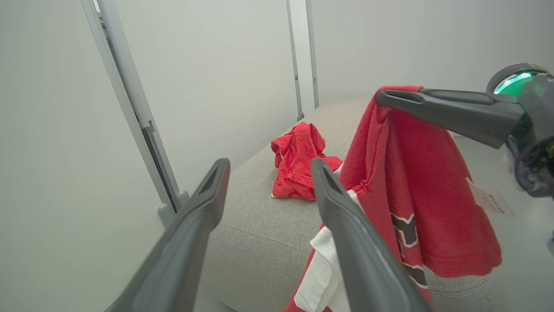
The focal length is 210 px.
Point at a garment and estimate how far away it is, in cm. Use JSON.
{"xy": [297, 147], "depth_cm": 39.8}
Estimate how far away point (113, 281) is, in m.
0.559
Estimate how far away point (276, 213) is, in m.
0.381
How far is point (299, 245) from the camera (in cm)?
32.6
